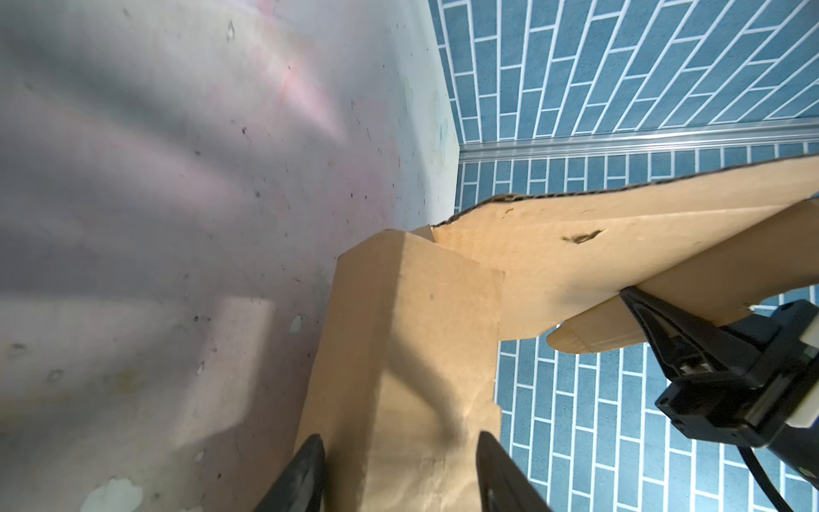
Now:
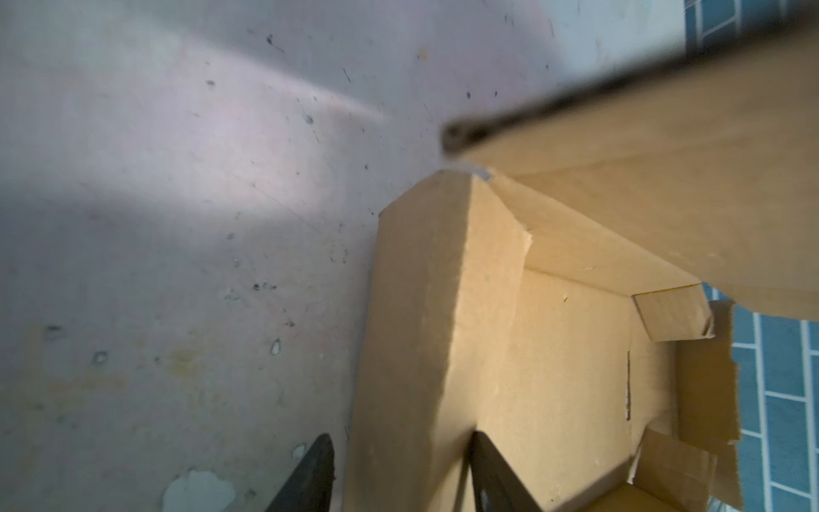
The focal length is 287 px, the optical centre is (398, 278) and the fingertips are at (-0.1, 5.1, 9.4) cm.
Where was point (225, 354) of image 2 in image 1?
[161, 374]
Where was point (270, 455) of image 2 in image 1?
[177, 461]
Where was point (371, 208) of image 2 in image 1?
[284, 264]
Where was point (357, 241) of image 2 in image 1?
[270, 288]
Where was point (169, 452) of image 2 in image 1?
[96, 464]
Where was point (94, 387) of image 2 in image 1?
[44, 404]
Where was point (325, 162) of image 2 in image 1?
[261, 227]
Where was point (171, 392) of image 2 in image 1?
[112, 407]
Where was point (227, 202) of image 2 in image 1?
[189, 248]
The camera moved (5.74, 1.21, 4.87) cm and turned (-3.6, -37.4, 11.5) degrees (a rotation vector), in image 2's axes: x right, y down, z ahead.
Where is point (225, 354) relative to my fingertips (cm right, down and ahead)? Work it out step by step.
Same point in image 1: (161, 374)
Lens distortion: small
Corrected for the turn = (161, 374) rotated by (3.6, 37.4, -11.5) degrees = (403, 354)
Parallax in x = 403 − 225 = 178 px
Pixels from centre = 403 − 398 = 5 px
Depth = (focal length × move right − pixels from centre × move ahead) ÷ parallax = (287 × 5.74 − 5 × 4.87) ÷ 178 = (1647.38 − 24.35) ÷ 178 = 1623.03 ÷ 178 = 9.1 cm
Right of the camera ≈ -5.5 cm
Down from the camera ≈ 2.2 cm
Offset = (right, down, depth) − fingertips = (-5.5, 2.2, 9.1) − (-0.1, 5.1, 9.4) = (-5.4, -2.9, -0.3) cm
Would closing now pinch that exact spot? no
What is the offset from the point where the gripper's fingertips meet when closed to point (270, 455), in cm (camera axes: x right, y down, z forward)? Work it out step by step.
Same point in image 1: (177, 461)
Lens distortion: small
Corrected for the turn = (177, 461) rotated by (3.6, 37.4, -11.5) degrees = (428, 422)
Parallax in x = 428 − 270 = 158 px
Pixels from centre = 428 − 398 = 30 px
Depth = (focal length × move right − pixels from centre × move ahead) ÷ parallax = (287 × 5.74 − 30 × 4.87) ÷ 158 = (1647.38 − 146.1) ÷ 158 = 1501.28 ÷ 158 = 9.5 cm
Right of the camera ≈ -4.2 cm
Down from the camera ≈ 5.4 cm
Offset = (right, down, depth) − fingertips = (-4.2, 5.4, 9.5) − (-0.1, 5.1, 9.4) = (-4.1, 0.3, 0.1) cm
Would closing now pinch that exact spot? maybe
